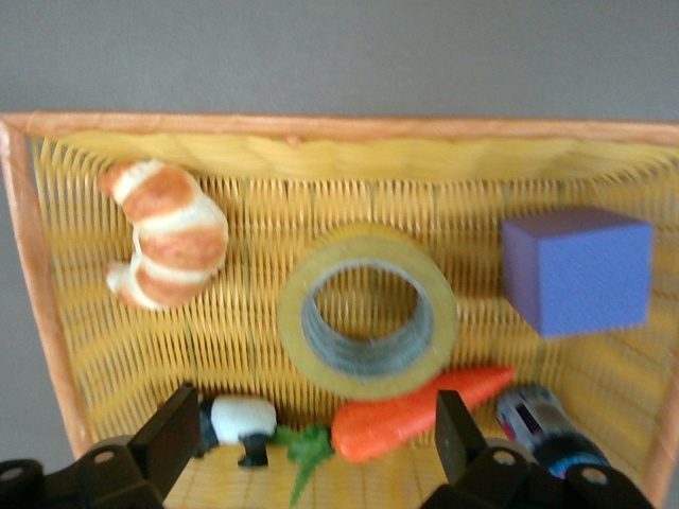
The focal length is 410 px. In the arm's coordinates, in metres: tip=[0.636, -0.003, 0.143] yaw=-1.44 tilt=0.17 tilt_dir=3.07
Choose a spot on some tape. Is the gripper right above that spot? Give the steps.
Tape: pixel (368, 314)
Going straight down, the gripper lands at: (335, 294)
Gap right in the image: about 0.024 m
Gap up in the image: about -0.016 m
Image right, in the arm's axes = (cos(yaw), sin(yaw)) = (cos(-1.44), sin(-1.44)) = (0.130, -0.991)
Image up, in the arm's axes = (-sin(yaw), cos(yaw)) = (0.991, 0.130)
Move = gap right * image right + gap up * image up = 0.024 * (0.130, -0.991) + (-0.016) * (0.991, 0.130) = (-0.013, -0.026) m
Target = tip + move = (0.636, -0.003) + (-0.013, -0.026) = (0.623, -0.029) m
Distance to move = sqrt((-0.013)^2 + (-0.026)^2) = 0.029 m
Lined up (within 0.02 m)? 0.029 >= 0.02, so no
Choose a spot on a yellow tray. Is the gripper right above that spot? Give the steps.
Yellow tray: pixel (319, 129)
Going straight down, the gripper lands at: (335, 294)
Gap right in the image: about -0.002 m
Gap up in the image: about 0.113 m
Image right, in the arm's axes = (cos(yaw), sin(yaw)) = (cos(-1.44), sin(-1.44)) = (0.130, -0.991)
Image up, in the arm's axes = (-sin(yaw), cos(yaw)) = (0.991, 0.130)
Move = gap right * image right + gap up * image up = -0.002 * (0.130, -0.991) + 0.113 * (0.991, 0.130) = (0.112, 0.017) m
Target = tip + move = (0.636, -0.003) + (0.112, 0.017) = (0.748, 0.014) m
Distance to move = sqrt(0.112^2 + 0.017^2) = 0.113 m
Lined up (within 0.02 m)? 0.113 >= 0.02, so no
